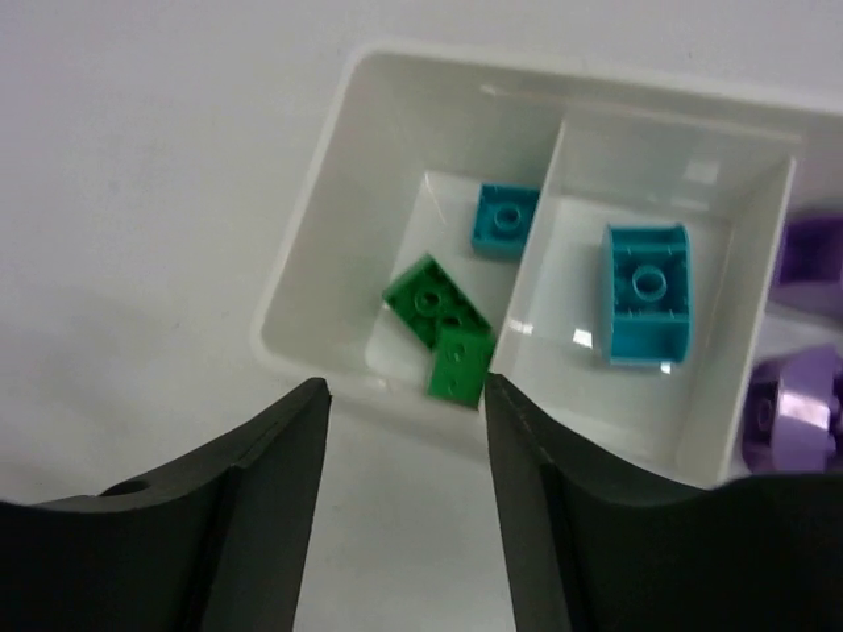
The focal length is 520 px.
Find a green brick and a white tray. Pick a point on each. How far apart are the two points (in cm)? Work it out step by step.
Green brick: at (423, 296), depth: about 25.4 cm
White tray: at (428, 124), depth: about 24.9 cm
Gap in the image plane: about 8.3 cm
Depth gap = 25.4 - 24.9 = 0.5 cm
Distance = sqrt(gap in the image plane^2 + depth gap^2) = sqrt(8.3^2 + 0.5^2) = 8.3 cm
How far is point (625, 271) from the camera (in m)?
0.224
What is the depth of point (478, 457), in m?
0.262
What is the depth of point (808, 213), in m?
0.223
